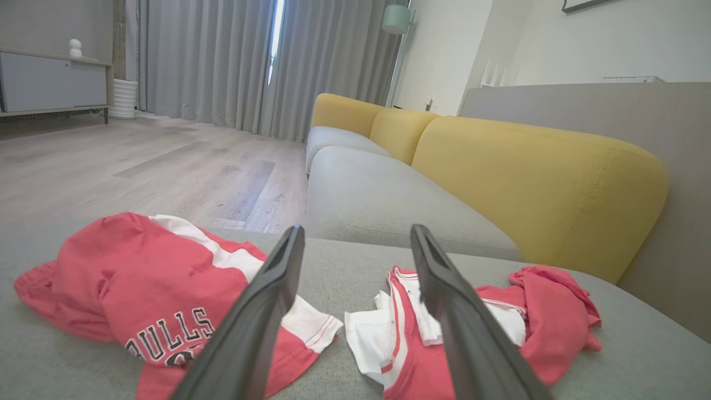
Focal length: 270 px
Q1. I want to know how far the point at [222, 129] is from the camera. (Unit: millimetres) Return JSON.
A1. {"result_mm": 3171}

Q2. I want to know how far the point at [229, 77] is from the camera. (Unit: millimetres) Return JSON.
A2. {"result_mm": 3146}

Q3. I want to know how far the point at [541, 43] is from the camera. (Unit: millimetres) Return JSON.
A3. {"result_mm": 1559}

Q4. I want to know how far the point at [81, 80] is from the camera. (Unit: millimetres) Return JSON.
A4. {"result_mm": 1842}

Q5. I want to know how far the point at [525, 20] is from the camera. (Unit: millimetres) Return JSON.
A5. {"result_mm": 1690}

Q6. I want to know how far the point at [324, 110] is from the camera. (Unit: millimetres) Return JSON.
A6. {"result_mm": 2676}

